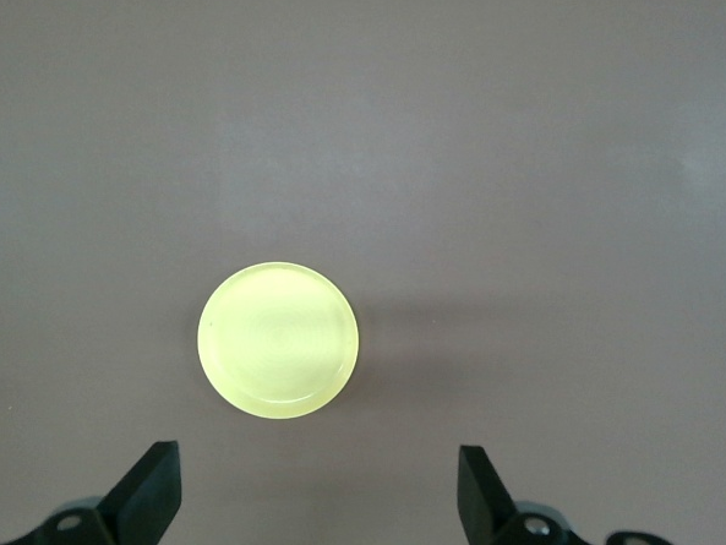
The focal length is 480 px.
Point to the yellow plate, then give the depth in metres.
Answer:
(279,339), 0.559 metres

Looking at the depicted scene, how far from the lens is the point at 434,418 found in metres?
0.578

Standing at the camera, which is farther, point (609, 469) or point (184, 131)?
point (609, 469)

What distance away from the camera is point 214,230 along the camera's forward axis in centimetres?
54.6

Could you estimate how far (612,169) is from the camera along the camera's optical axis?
0.561 m

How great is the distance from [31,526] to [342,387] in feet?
1.397

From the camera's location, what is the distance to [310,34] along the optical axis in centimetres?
53.0

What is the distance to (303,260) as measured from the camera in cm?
55.4

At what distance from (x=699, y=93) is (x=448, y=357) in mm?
423

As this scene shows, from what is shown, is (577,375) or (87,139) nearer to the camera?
(87,139)

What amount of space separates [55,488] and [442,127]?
2.089 ft

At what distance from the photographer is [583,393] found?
0.584m

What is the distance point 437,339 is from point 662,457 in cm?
33.0

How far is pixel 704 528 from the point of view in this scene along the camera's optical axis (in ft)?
1.991

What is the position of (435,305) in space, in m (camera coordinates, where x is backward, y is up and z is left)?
(-0.566, -0.040, -0.086)

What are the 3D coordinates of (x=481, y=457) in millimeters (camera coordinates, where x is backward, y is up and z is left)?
(-136, -54, -34)

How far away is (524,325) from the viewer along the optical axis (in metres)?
0.573
